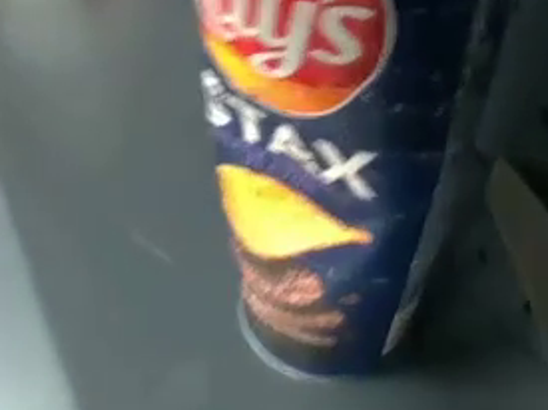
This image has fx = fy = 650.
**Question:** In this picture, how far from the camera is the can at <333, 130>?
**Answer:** 12.6 cm

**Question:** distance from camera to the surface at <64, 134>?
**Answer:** 29.1 cm

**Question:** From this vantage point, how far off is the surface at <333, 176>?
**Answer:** 13.7 cm

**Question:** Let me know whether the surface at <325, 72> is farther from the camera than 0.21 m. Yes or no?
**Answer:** no

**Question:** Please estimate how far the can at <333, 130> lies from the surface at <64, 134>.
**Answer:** 19.8 cm

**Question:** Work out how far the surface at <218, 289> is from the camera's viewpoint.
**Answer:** 24.1 cm

